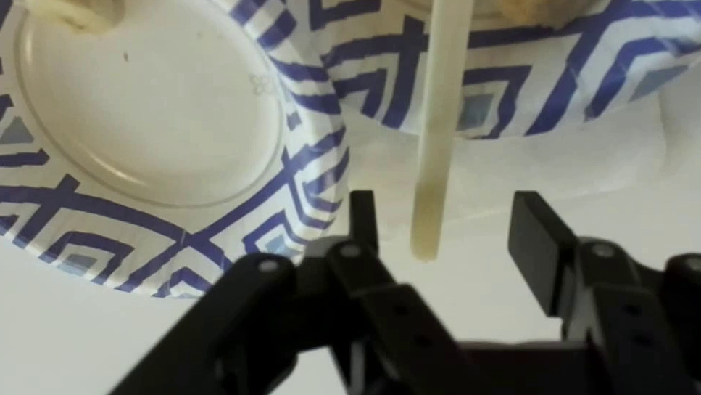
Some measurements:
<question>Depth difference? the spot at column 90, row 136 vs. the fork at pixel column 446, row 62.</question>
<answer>6.5 cm</answer>
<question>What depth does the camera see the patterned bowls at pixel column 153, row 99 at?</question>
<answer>19.6 cm</answer>
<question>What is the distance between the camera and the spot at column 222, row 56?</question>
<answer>18.3 cm</answer>
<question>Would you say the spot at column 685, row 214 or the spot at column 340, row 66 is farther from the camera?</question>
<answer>the spot at column 685, row 214</answer>
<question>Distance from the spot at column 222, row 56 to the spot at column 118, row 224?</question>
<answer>8.4 cm</answer>
